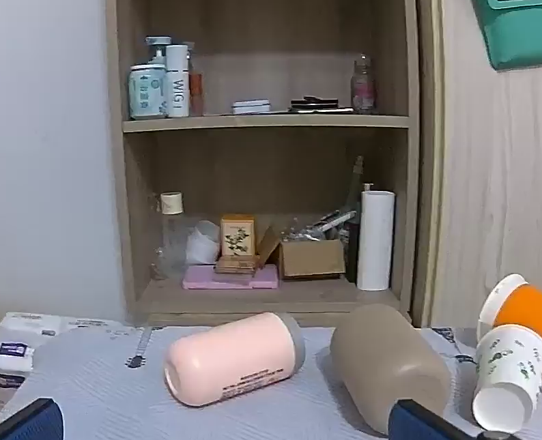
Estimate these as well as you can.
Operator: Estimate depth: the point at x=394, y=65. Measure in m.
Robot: About 0.852 m.
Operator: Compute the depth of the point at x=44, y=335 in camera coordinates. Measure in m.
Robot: About 0.983 m.
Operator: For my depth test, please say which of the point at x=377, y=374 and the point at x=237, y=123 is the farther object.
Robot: The point at x=237, y=123.
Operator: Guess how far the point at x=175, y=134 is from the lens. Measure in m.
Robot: About 1.062 m.
